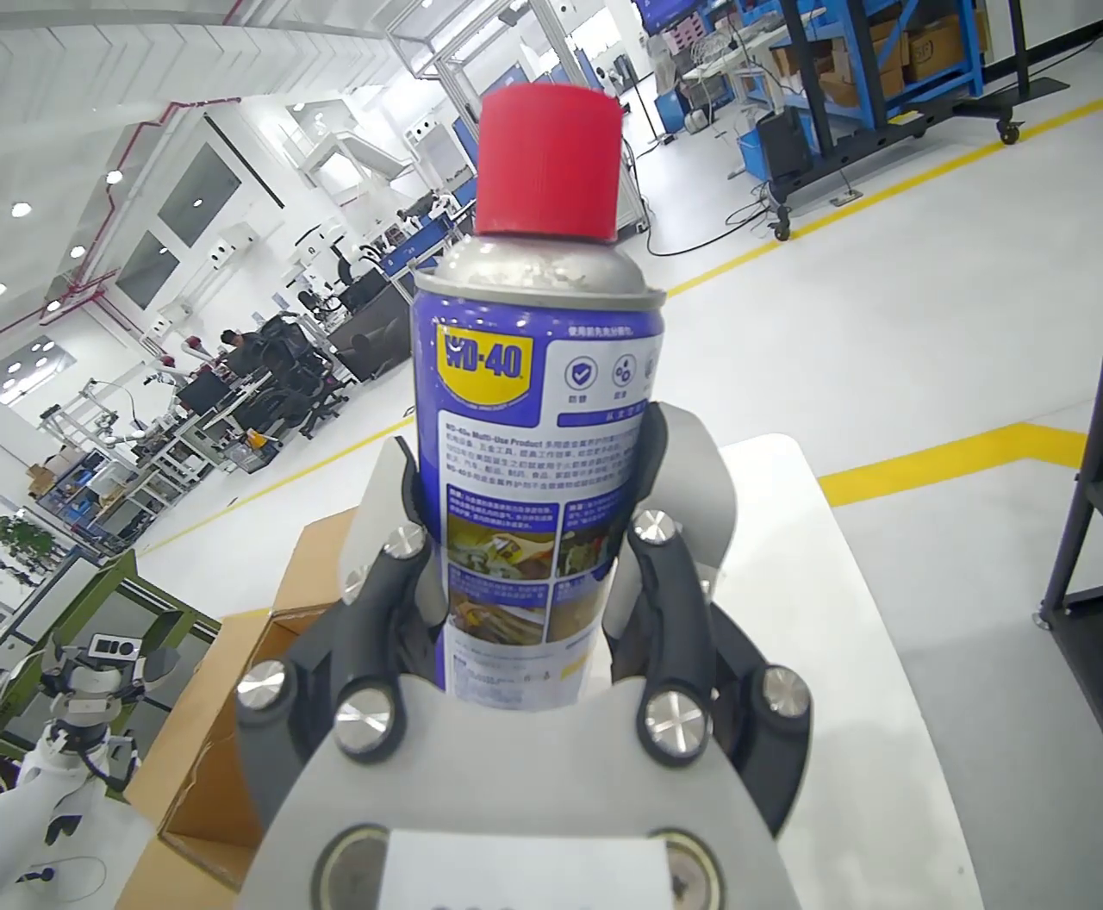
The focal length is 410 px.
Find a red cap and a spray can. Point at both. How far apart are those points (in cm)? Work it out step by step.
Red cap: at (549, 143), depth ≈ 7.8 cm
Spray can: at (538, 330), depth ≈ 7.6 cm
Difference across the image ≈ 3.8 cm
Depth difference = 7.8 − 7.6 = 0.2 cm
Total distance = √(difference across the image² + depth difference²) = √(3.8² + 0.2²) = 3.8 cm
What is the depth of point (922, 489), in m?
0.886
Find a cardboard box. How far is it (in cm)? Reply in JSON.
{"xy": [190, 785], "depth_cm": 37.3}
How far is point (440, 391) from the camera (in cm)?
8.6
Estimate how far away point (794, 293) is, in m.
1.639
